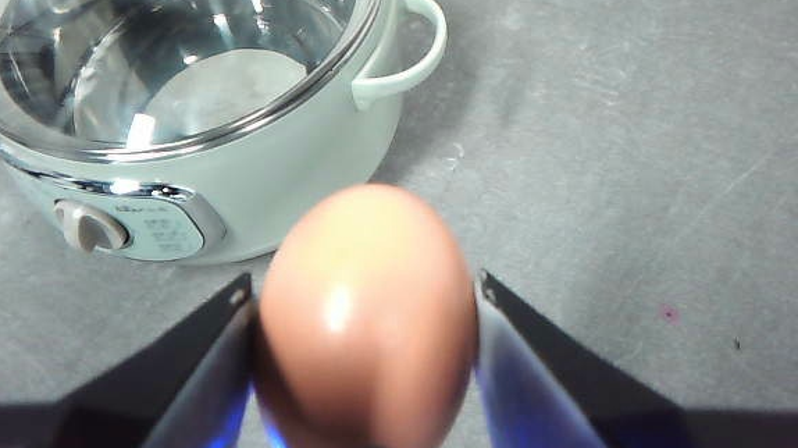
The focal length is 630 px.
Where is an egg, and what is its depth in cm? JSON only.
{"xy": [367, 342], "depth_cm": 10.2}
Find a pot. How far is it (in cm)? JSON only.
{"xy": [184, 78], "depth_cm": 46.7}
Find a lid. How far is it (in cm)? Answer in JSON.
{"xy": [166, 38], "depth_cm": 46.2}
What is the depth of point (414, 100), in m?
0.46
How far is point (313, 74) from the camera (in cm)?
29.8
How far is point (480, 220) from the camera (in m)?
0.40
